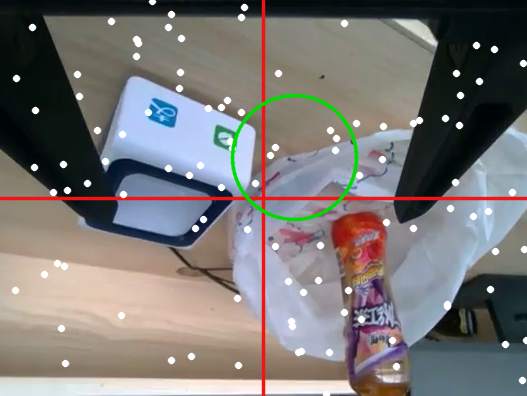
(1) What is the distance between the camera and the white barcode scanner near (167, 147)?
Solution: 0.239 m
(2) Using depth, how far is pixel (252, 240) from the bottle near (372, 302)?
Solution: 0.138 m
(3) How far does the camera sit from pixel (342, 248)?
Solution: 0.404 m
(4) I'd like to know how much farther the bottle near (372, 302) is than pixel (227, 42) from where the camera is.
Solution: 0.130 m
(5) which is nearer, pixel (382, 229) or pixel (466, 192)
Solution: pixel (466, 192)
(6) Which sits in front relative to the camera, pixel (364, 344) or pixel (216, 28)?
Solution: pixel (216, 28)
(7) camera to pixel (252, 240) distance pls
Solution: 0.369 m
